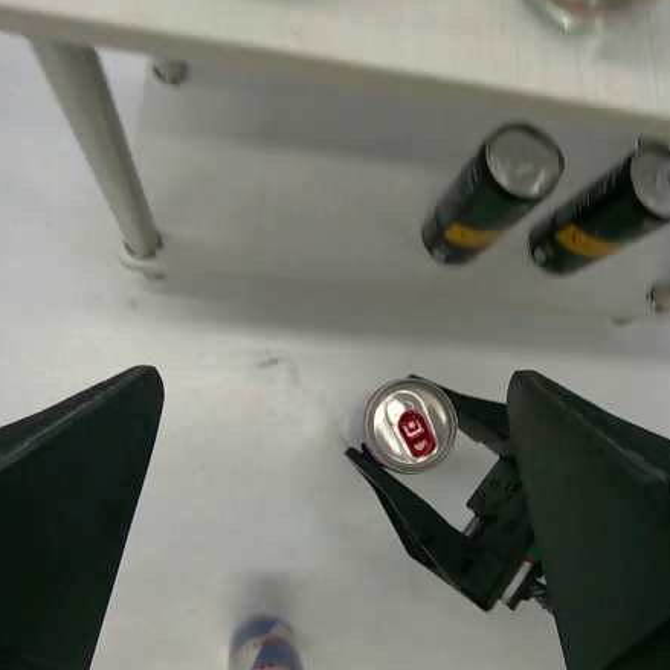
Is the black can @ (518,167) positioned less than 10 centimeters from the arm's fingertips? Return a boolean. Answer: False
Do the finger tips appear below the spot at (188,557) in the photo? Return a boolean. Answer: False
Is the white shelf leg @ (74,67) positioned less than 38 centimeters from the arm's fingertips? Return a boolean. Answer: True
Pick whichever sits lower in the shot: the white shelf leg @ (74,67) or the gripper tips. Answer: The gripper tips
